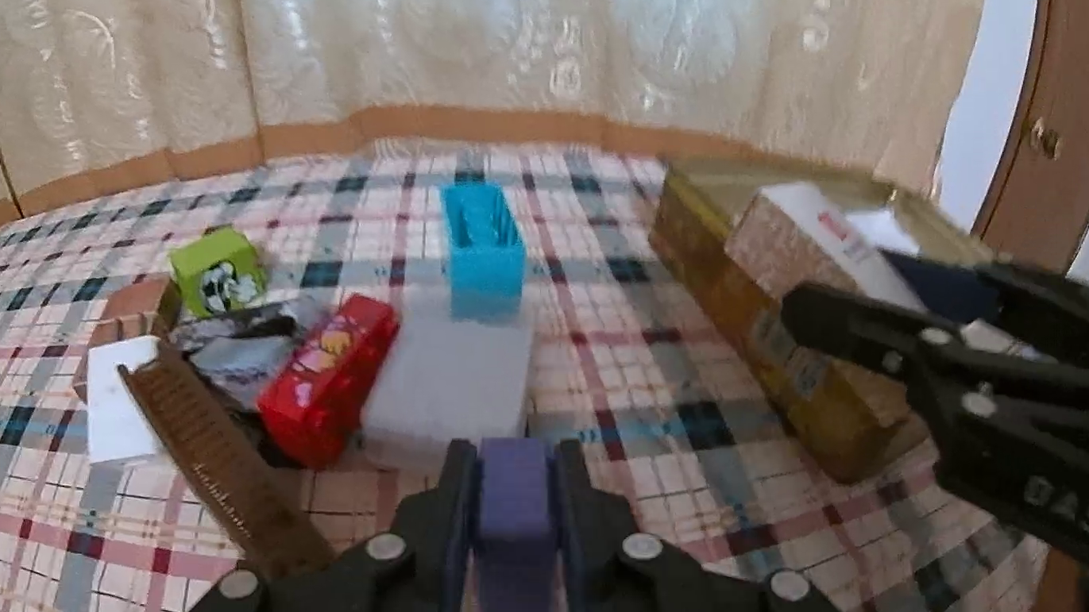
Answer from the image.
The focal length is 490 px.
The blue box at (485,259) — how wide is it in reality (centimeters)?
3.2 centimeters.
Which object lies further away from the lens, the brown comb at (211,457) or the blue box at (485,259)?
The blue box.
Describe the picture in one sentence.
A black gripper holds a purple block over a plaid cloth scattered with small items, while another black gripper at the right holds a box-like object by a larger open box, with a pale curtain behind.
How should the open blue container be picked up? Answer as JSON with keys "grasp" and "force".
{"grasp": "pinch it across its two long outer sides", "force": "gentle"}
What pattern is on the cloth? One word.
Plaid
